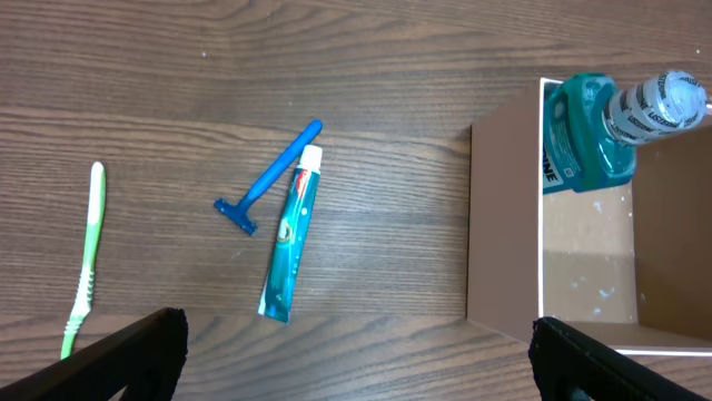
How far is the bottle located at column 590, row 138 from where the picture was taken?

21.8 centimetres

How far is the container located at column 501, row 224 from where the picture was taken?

28.3 centimetres

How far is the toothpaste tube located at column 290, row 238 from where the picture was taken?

28.7 centimetres

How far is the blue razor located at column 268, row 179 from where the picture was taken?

29.8 centimetres

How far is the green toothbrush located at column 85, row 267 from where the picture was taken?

27.5 centimetres

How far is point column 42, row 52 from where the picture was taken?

29.2 centimetres

